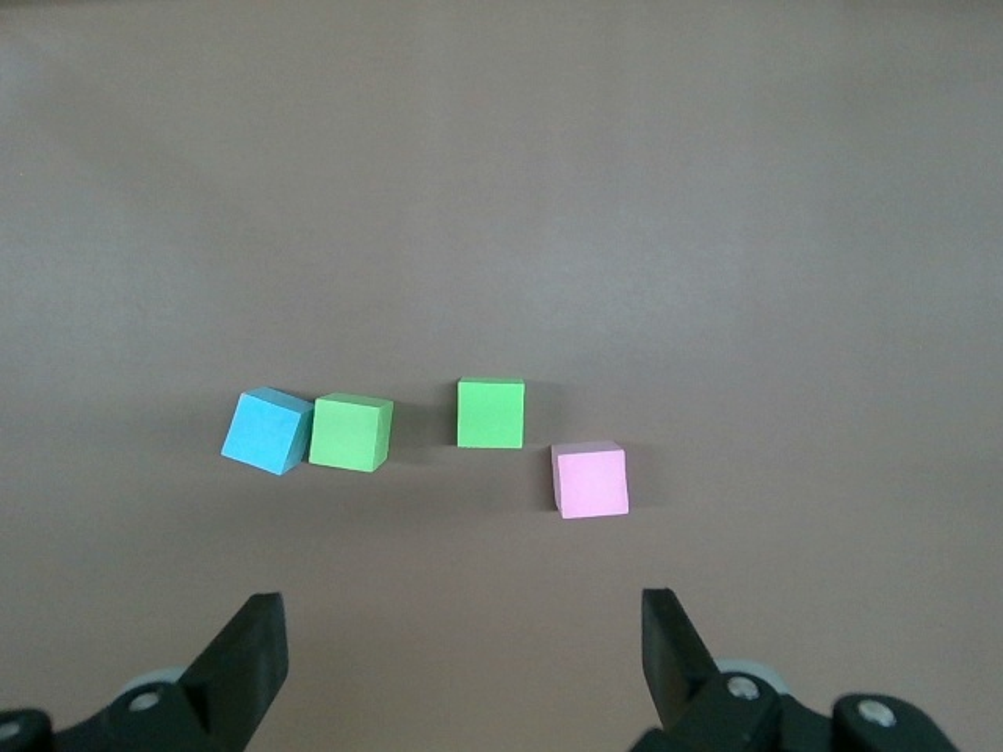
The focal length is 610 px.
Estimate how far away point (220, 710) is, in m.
0.116
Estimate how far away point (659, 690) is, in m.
0.129
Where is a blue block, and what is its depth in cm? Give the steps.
Position in the image: (270, 430)
Opposite edges: (234, 417), (305, 442)
Size in pixels = sqrt((305 - 234)^2 + (442 - 417)^2) = 75 px
Physical size: about 6.7 cm
Distance from the camera = focal length * physical size / size in pixels = 610 * 6.7 / 75 = 54.5 cm
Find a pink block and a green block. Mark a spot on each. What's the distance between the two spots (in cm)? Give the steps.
Pink block: pixel (590, 470), depth: about 55.7 cm
Green block: pixel (350, 439), depth: about 55.1 cm
Gap in the image plane: about 22.0 cm
Depth gap = 55.7 - 55.1 = 0.6 cm
Straight-line distance = sqrt(gap in the image plane^2 + depth gap^2) = sqrt(22.0^2 + 0.6^2) = 22.0 cm
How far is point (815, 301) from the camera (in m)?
0.604
